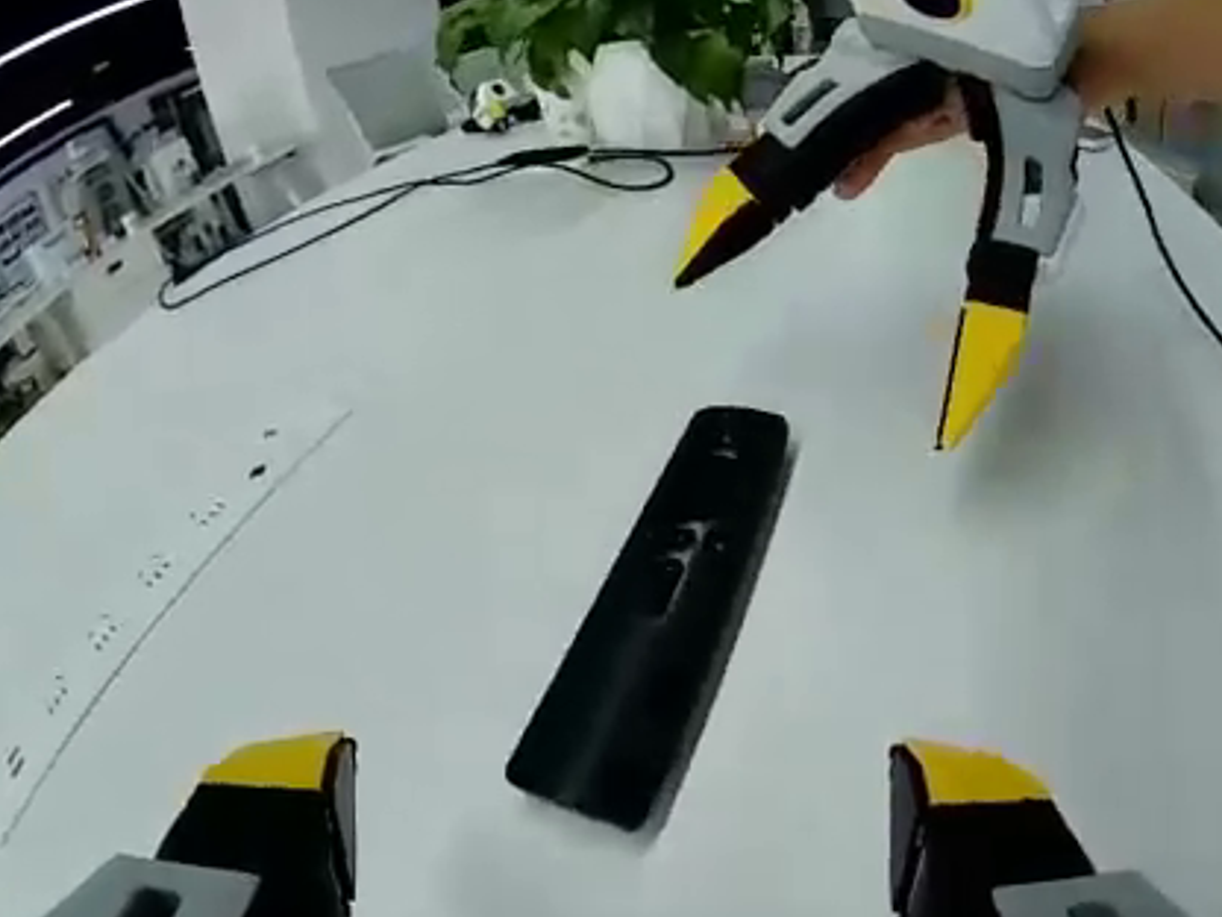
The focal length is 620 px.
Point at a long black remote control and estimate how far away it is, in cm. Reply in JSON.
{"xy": [612, 733], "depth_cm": 14.2}
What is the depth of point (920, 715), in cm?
13.9
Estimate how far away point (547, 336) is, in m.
0.325
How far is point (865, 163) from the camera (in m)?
0.222
